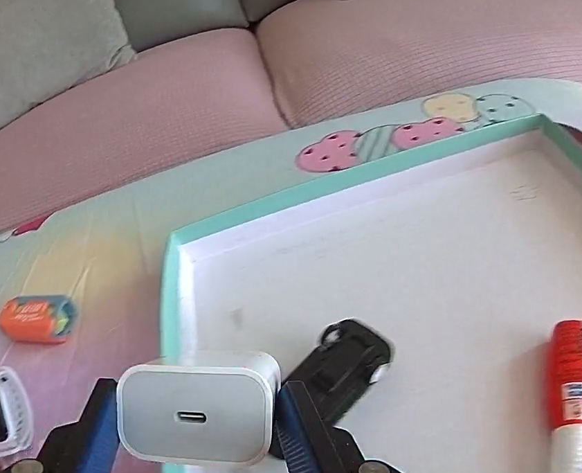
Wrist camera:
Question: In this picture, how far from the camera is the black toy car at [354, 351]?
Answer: 18.9 cm.

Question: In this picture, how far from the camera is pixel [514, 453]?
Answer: 15.9 cm.

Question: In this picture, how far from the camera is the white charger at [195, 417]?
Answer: 9.9 cm.

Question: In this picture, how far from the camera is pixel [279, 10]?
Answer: 80.6 cm.

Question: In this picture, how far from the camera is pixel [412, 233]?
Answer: 26.2 cm.

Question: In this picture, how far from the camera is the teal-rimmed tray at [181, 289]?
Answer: 26.3 cm.

